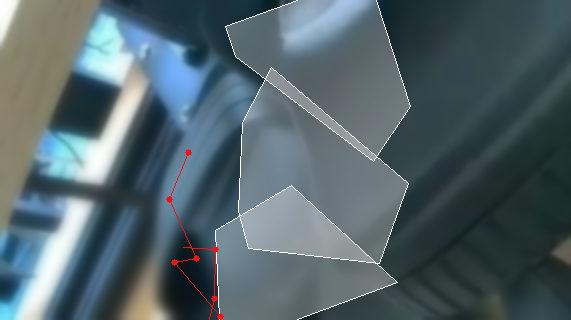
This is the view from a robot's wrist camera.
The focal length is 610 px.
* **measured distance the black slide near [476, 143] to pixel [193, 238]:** 0.19m
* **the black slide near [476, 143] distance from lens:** 0.09m
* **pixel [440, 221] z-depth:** 0.09m
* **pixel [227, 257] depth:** 0.24m
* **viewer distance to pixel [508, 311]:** 0.10m
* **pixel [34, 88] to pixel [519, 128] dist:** 0.09m
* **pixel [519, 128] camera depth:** 0.08m
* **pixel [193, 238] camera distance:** 0.26m
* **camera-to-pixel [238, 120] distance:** 0.23m
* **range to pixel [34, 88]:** 0.12m
